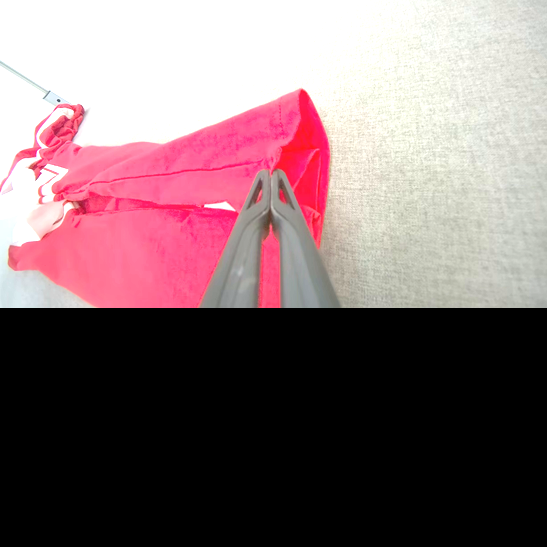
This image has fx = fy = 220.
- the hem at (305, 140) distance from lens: 13.2 cm.
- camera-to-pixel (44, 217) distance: 22.8 cm.
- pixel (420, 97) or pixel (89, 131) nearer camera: Pixel (420, 97).
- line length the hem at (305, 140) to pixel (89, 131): 42.5 cm.
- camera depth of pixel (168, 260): 14.3 cm.
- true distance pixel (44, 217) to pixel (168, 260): 19.6 cm.
